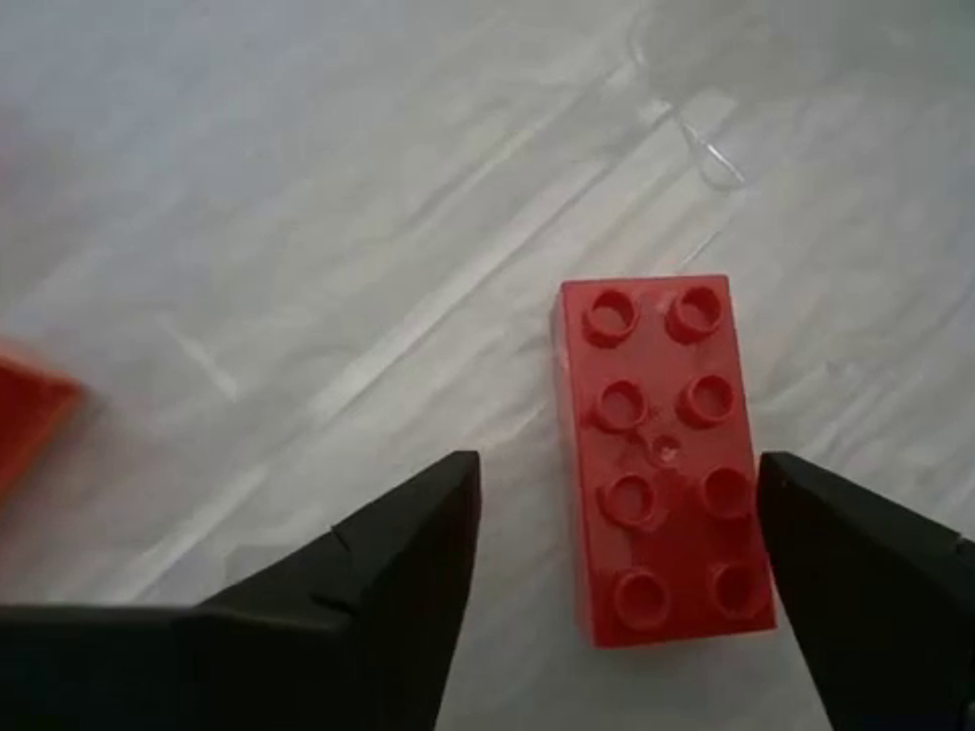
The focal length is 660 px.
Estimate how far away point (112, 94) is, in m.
0.140
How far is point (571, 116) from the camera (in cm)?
15.0
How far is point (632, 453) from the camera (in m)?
0.113
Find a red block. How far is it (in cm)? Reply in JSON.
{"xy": [677, 585], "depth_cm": 10.9}
